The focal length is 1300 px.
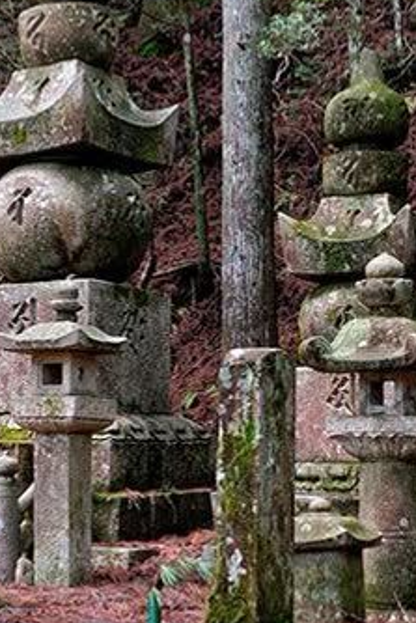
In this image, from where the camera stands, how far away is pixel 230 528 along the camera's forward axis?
5.85 m

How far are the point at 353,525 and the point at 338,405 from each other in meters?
3.10

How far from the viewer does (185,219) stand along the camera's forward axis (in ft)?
55.8

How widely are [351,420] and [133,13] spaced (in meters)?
13.7

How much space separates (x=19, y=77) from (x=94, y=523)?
3521mm

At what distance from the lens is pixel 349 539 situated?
6477 millimetres

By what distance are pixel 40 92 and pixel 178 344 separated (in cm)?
542

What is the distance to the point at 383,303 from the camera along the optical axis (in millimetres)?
7963

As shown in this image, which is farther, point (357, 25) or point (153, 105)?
point (153, 105)

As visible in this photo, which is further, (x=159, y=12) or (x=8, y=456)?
(x=159, y=12)

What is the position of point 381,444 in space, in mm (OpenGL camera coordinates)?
(974, -751, -7353)

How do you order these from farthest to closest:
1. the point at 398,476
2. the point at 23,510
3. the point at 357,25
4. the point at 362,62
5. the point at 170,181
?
the point at 170,181 > the point at 357,25 > the point at 362,62 > the point at 23,510 > the point at 398,476

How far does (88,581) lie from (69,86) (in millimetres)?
3711

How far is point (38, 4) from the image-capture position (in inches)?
405

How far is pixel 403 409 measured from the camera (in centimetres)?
744

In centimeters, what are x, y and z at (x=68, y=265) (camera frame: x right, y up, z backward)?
(-104, 34, -964)

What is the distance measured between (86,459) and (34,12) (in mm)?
3856

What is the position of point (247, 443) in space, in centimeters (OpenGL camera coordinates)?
(18, -59, -587)

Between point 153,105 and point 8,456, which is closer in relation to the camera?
point 8,456

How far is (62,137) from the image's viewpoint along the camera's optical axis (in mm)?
9559

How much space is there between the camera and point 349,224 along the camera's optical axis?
10.1 meters

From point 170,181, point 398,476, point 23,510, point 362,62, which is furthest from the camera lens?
point 170,181

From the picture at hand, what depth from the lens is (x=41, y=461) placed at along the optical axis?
26.6ft
